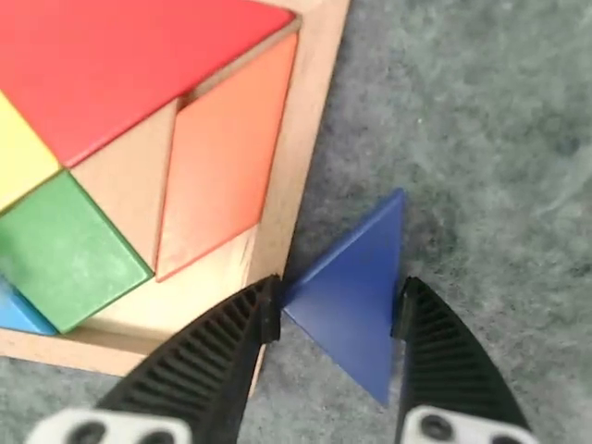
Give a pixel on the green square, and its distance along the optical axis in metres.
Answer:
(66, 249), 0.119 metres

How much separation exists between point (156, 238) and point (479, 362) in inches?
3.40

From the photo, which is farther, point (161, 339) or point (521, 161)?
point (161, 339)

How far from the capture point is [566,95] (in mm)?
102

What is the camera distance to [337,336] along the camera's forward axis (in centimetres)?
11.8

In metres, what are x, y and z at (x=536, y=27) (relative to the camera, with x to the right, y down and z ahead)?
(0.057, -0.044, 0.098)

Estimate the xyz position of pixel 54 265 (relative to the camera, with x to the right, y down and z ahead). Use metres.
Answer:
(-0.068, 0.014, 0.120)

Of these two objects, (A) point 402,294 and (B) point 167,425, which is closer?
(B) point 167,425

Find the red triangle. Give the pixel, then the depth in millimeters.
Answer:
(129, 66), 104 millimeters

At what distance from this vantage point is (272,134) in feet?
0.351

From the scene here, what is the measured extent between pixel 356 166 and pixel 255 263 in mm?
38

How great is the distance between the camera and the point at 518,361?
127 millimetres

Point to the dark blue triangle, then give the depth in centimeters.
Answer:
[356, 304], 11.5 centimeters

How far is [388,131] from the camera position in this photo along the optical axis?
109 millimetres

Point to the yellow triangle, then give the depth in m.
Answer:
(22, 153), 0.111 m

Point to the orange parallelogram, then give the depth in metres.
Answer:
(228, 156), 0.110 metres

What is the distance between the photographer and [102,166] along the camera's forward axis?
112 mm

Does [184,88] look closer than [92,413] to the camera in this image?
No

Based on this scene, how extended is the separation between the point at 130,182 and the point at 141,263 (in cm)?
2.3

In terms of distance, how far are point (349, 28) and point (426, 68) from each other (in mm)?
21

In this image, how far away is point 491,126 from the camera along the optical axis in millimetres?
106

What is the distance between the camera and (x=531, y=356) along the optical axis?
12.6 cm
